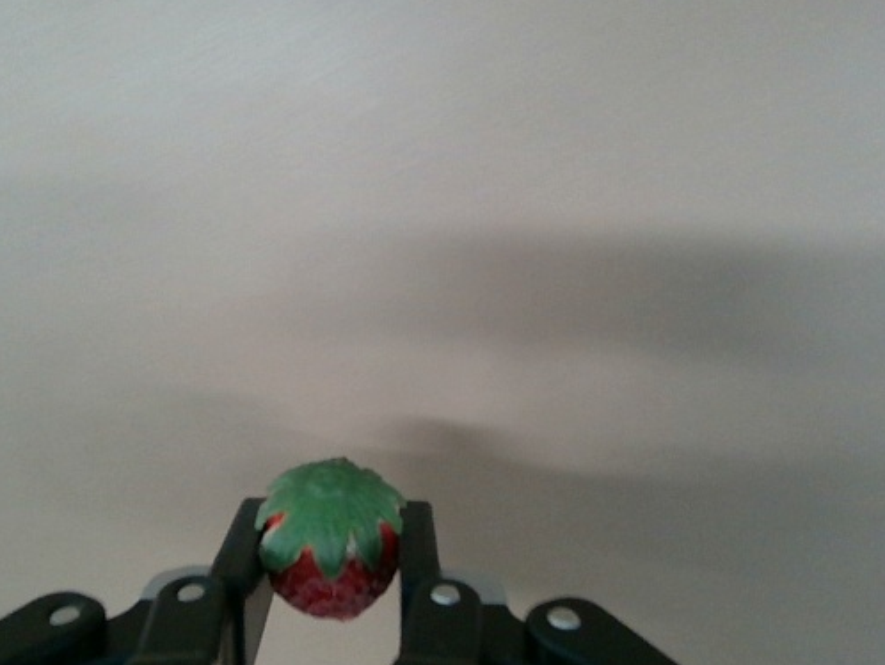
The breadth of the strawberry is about 0.027 m.
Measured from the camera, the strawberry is 0.131 m away.
